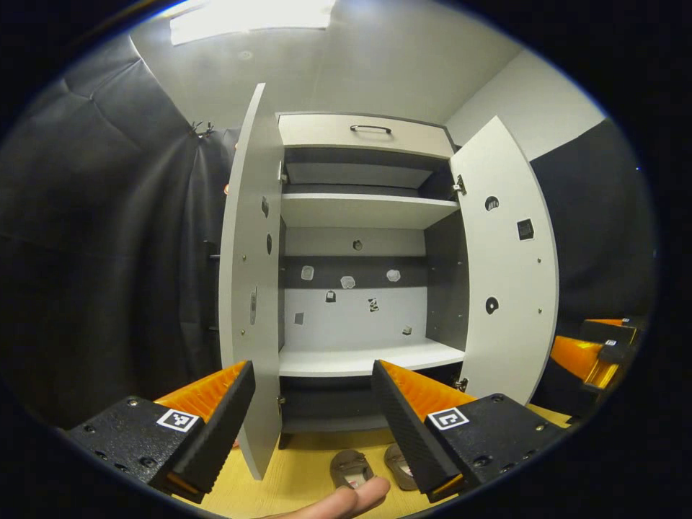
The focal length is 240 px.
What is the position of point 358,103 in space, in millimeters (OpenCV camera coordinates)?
(167, -1463, 1501)

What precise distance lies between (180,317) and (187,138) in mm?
815

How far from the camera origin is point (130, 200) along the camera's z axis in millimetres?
392

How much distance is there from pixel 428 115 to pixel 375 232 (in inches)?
69.02

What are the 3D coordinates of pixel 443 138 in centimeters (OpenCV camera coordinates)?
(30.2, -39.7, 54.8)

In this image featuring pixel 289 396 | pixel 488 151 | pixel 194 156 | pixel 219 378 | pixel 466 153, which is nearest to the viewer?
pixel 219 378

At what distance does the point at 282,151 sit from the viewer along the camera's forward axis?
18.27 inches

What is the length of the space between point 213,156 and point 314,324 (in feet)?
2.87

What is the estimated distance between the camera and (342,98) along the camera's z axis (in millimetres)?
1429

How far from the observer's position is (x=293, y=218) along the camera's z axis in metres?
0.63

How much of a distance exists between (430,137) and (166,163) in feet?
2.80

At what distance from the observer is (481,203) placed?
0.45 meters

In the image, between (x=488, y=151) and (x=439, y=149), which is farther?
(x=439, y=149)

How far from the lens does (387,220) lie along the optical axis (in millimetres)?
677

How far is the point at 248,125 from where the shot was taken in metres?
0.24

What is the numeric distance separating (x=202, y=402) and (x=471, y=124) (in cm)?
230.1

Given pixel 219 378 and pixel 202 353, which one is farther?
pixel 202 353

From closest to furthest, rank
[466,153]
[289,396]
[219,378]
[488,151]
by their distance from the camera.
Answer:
[219,378] < [488,151] < [466,153] < [289,396]

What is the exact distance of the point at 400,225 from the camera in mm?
732

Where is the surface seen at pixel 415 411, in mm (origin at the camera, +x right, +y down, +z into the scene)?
(36, 78, 81)

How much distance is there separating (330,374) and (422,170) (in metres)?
0.67

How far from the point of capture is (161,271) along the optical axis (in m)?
0.55

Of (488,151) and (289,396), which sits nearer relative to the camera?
(488,151)
